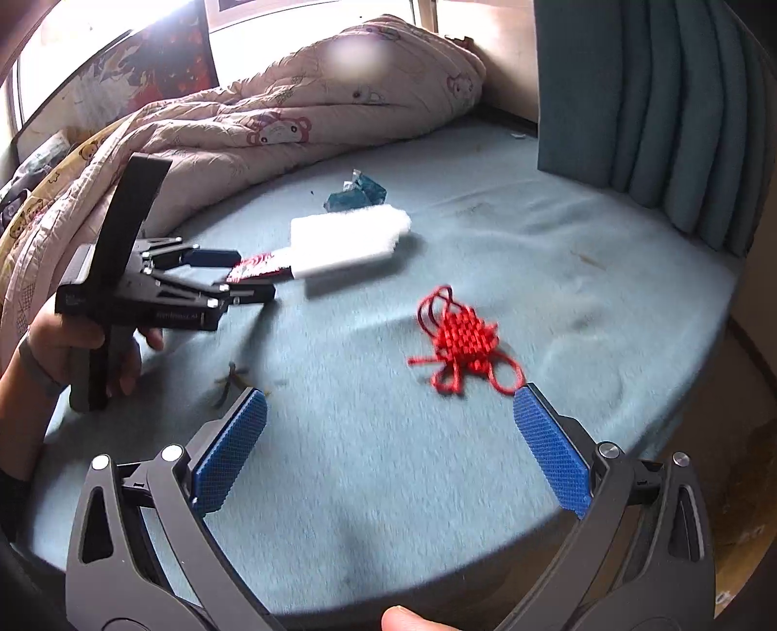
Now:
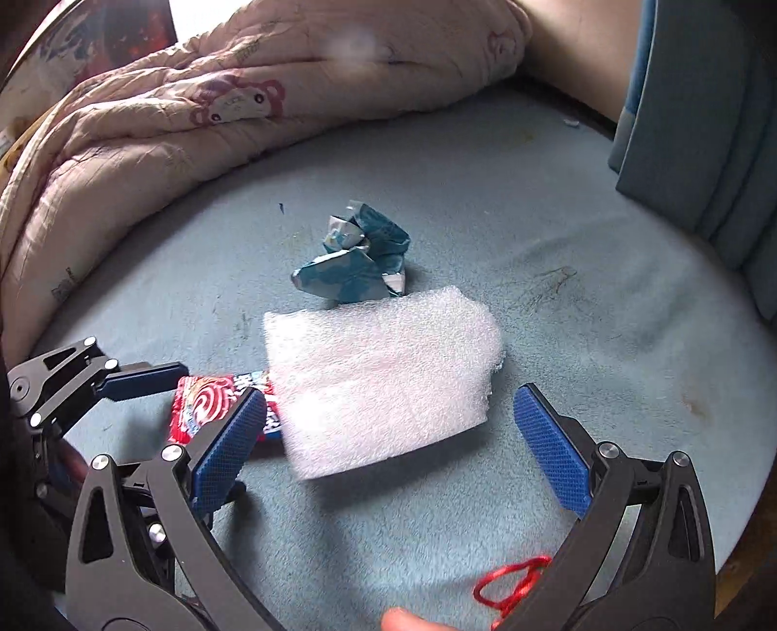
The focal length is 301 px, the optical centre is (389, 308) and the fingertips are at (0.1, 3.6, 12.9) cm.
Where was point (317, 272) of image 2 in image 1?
[338, 199]
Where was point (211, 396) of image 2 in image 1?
[256, 260]
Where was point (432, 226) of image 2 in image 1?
[401, 193]
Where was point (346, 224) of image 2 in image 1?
[352, 184]
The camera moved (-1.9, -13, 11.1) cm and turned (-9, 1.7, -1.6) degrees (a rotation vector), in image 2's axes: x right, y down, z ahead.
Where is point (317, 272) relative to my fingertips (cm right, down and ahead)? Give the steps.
Match in image 1: (338, 199)
Lens distortion: too large to triangulate
Estimated depth ≈ 13.9 cm
Right of the camera = (x - centre x) · depth / focal length = (317 - 389) · 13.9 / 301 = -3.3 cm
Down from the camera = (y - centre y) · depth / focal length = (272 - 308) · 13.9 / 301 = -1.7 cm
From the fingertips = (right, down, depth) - fingertips = (-3.3, -1.7, 13.9) - (0.1, 3.6, 12.9) = (-3.4, -5.3, 1.0) cm
If I closed now, would that point be between the fingertips? no
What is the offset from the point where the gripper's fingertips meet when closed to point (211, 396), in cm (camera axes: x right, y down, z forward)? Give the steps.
Match in image 1: (256, 260)
Lens distortion: too large to triangulate
Estimated depth ≈ 12.2 cm
Right of the camera ≈ -8.6 cm
Down from the camera ≈ 4.3 cm
From the fingertips = (right, down, depth) - fingertips = (-8.6, 4.3, 12.2) - (0.1, 3.6, 12.9) = (-8.7, 0.7, -0.7) cm
If I closed now, would that point be between the fingertips? no
